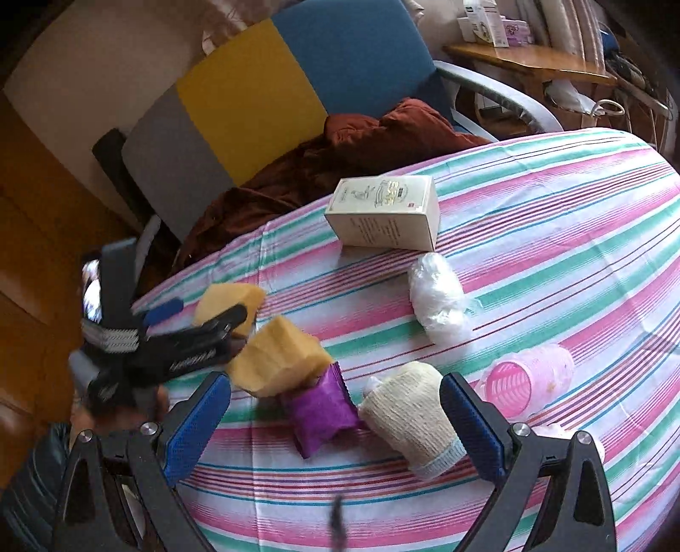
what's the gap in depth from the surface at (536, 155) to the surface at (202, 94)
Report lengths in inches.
13.0 inches.

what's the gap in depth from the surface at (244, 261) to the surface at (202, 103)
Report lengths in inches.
9.3 inches.

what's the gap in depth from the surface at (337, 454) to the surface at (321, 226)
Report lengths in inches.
5.1 inches.

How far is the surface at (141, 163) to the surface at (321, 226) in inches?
35.9 inches.

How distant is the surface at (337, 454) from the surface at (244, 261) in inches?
10.4 inches.

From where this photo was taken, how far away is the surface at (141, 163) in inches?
27.1 inches.

